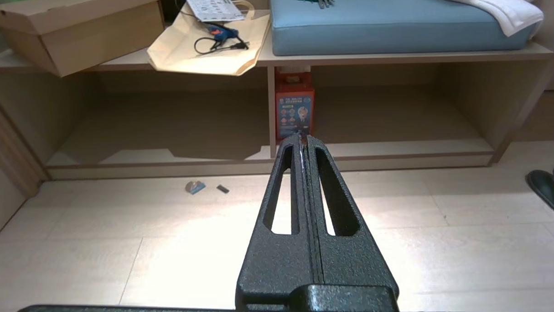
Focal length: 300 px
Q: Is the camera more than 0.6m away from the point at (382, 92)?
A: Yes.
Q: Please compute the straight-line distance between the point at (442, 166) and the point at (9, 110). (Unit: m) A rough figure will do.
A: roughly 1.44m
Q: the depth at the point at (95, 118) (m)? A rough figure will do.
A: Approximately 1.22m.
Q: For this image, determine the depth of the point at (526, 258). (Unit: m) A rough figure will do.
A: It's 0.81m away.
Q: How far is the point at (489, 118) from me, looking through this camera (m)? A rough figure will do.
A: The camera is 1.06m from the point at (489, 118).
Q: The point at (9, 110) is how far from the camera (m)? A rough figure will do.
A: Somewhere near 0.89m.
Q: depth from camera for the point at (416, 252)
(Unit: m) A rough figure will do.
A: The point at (416, 252) sits about 0.83m away.
